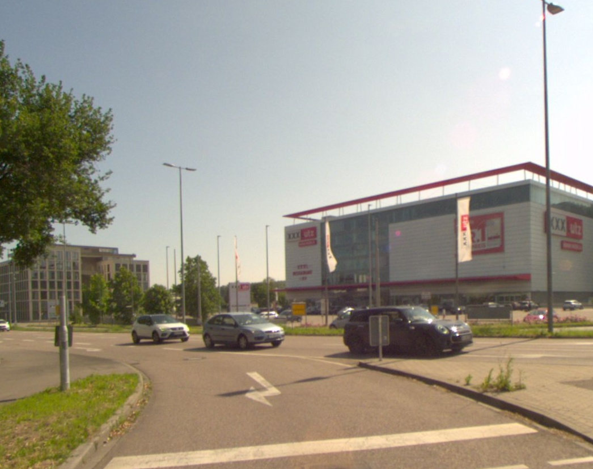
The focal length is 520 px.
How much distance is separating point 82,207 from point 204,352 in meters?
7.10

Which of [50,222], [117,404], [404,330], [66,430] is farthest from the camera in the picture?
[50,222]

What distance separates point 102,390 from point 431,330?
841 cm

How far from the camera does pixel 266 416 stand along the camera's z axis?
25.9ft

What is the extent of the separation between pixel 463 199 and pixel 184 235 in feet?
71.8

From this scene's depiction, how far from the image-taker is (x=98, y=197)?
20826mm

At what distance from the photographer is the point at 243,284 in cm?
6777

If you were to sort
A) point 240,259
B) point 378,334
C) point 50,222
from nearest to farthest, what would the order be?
point 378,334 < point 50,222 < point 240,259

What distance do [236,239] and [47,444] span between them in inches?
2298

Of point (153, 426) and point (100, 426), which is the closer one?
point (100, 426)

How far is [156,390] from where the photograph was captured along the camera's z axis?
11.4 m

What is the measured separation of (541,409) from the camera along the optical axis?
6.53 meters

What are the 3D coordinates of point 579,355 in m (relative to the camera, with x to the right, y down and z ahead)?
(7.15, 3.02, 12.09)

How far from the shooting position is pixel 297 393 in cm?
989

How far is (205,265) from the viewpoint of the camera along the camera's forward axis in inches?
2963

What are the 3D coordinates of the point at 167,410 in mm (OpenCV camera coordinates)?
(-2226, 3095, 8876)

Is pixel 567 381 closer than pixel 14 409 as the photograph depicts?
Yes

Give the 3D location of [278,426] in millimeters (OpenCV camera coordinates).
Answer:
(-241, 2760, 7154)

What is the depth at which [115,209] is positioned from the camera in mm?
20760

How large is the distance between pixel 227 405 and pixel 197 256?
6680 centimetres

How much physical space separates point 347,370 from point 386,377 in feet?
6.83

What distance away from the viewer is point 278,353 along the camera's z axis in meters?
18.8

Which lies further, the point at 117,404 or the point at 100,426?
the point at 117,404
